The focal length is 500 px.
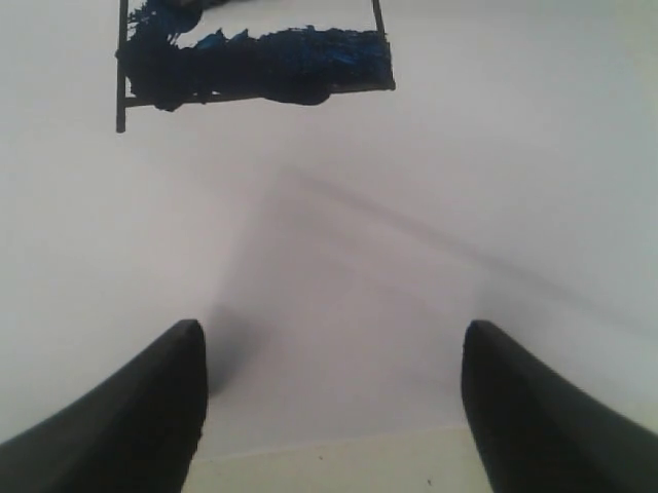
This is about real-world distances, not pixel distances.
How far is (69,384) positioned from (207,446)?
0.126 ft

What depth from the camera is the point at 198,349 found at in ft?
0.369

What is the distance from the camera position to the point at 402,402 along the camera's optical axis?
130 millimetres

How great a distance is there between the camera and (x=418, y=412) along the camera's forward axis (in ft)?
0.423

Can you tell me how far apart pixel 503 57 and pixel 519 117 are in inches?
0.87

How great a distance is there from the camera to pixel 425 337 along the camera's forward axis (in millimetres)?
135

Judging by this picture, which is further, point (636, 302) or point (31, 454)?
point (636, 302)

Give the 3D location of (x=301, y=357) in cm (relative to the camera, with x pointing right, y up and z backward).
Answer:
(-0.7, -3.5, -13.3)

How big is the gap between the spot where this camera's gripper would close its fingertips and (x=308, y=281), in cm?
2.6

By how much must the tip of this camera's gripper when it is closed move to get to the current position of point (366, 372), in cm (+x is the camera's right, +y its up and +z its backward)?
(0.9, -0.7, -1.2)

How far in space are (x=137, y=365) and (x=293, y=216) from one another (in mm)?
63

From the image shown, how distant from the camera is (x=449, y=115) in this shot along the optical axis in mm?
157

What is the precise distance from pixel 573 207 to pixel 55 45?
167 millimetres

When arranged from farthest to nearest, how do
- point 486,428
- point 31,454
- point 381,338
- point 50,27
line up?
point 50,27 > point 381,338 > point 486,428 > point 31,454

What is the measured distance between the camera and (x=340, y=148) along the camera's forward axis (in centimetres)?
15.2

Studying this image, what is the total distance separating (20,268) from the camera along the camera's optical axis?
139 mm

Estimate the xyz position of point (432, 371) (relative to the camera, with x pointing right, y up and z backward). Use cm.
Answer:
(2.7, -3.8, -13.2)

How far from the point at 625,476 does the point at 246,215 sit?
107 millimetres

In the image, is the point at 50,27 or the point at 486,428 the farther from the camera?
the point at 50,27

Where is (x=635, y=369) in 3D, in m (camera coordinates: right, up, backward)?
(0.081, -0.038, -0.133)

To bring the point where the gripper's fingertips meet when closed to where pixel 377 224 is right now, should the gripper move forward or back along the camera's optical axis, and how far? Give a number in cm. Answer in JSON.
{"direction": "forward", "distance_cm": 2.5}

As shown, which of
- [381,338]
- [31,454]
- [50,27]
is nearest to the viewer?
[31,454]

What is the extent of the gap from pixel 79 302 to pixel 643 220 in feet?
0.519

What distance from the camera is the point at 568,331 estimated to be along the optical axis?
13.6 cm

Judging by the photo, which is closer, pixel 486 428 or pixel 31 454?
pixel 31 454

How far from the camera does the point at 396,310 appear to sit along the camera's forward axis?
0.137m

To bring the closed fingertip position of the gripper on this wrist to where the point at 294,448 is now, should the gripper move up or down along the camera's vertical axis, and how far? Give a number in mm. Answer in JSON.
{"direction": "down", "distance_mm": 24}
